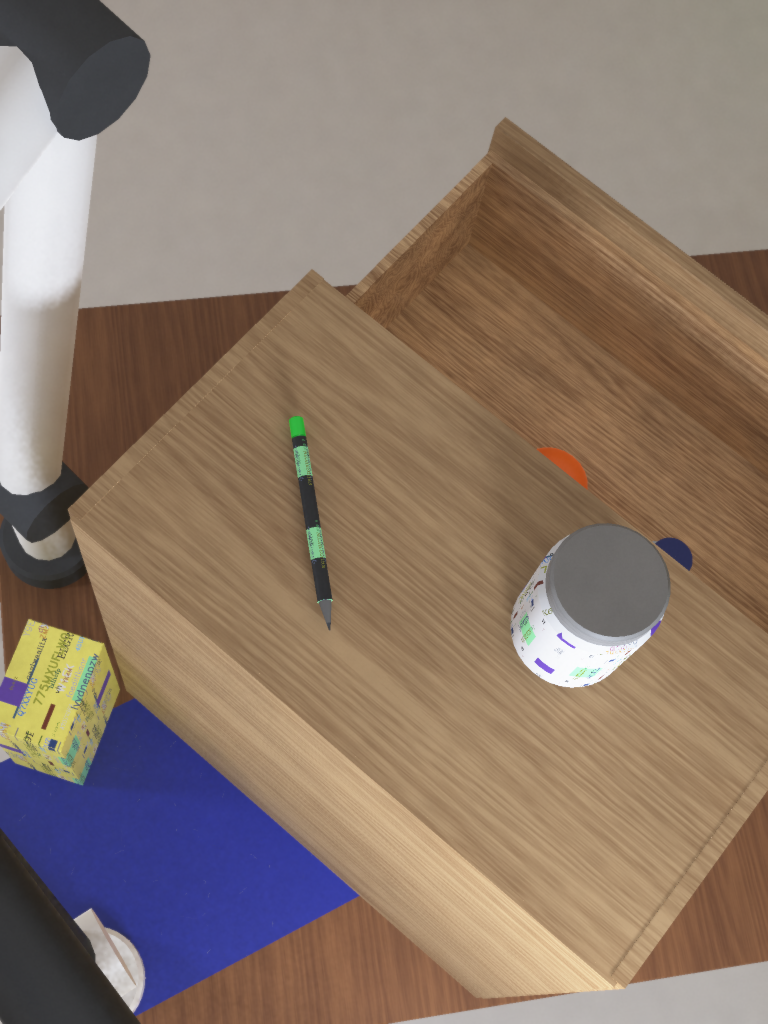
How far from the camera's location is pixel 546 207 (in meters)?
1.029

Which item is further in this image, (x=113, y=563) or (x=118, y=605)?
(x=118, y=605)

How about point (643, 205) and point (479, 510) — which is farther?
point (643, 205)

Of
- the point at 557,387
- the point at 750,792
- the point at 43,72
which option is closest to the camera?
the point at 43,72

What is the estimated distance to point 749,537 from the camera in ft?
3.535

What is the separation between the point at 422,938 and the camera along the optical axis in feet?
3.954

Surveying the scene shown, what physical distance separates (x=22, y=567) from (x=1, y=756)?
0.916 metres

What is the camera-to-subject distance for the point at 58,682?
3.741 ft

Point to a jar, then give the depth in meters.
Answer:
[590, 605], 0.765 meters

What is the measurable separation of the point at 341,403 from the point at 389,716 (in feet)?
0.683

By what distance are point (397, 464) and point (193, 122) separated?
182.8cm

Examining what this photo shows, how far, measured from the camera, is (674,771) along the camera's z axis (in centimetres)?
84.9

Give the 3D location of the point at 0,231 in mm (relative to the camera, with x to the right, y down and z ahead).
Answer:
(-672, -492, 2441)

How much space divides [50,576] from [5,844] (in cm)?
61.8

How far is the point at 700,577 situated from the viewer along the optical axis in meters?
1.062

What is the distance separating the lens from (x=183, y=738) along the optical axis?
4.255 feet

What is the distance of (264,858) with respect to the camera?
50.42 inches

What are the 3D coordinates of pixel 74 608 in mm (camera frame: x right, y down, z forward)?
(-298, 93, 1342)
